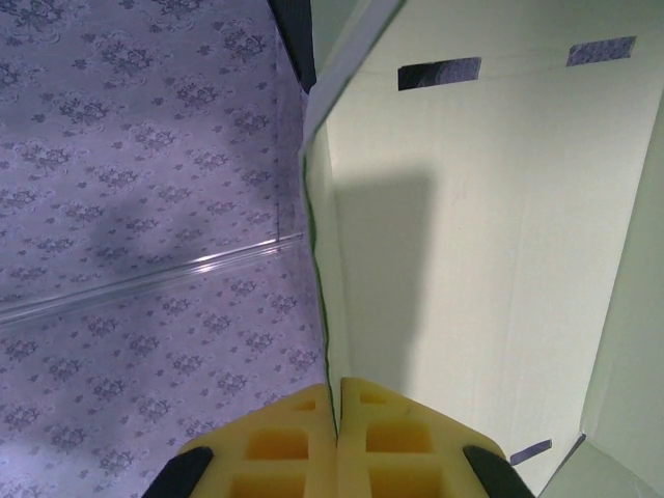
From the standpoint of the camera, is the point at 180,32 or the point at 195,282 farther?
the point at 195,282

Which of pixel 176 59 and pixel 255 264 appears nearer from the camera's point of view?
pixel 176 59

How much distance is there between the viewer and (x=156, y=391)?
683 mm

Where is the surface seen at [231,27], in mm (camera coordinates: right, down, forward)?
(-113, -248, 449)

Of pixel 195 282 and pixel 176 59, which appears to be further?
pixel 195 282

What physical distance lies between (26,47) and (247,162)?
11.69 inches

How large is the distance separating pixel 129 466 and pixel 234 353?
9.10 inches

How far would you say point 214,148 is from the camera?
0.59 meters

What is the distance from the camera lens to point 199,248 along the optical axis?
30.70 inches

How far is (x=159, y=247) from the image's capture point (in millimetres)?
732

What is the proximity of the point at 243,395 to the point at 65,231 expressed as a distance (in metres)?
0.39

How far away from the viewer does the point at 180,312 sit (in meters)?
0.76

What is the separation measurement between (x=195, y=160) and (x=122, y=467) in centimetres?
48.5

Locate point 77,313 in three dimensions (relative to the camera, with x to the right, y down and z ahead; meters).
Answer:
(-0.469, 0.118, 0.736)

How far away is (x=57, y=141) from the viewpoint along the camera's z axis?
490 millimetres

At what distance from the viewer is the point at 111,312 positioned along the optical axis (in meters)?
0.74

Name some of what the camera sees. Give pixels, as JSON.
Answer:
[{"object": "box", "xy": [489, 228]}]

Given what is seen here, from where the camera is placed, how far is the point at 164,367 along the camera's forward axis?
70.4 centimetres
